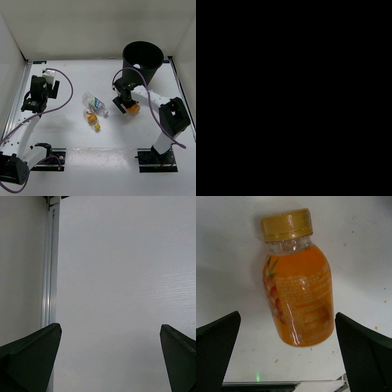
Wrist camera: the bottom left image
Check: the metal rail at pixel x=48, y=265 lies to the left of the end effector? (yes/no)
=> yes
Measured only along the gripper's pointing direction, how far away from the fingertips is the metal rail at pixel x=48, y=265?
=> 31.8 centimetres
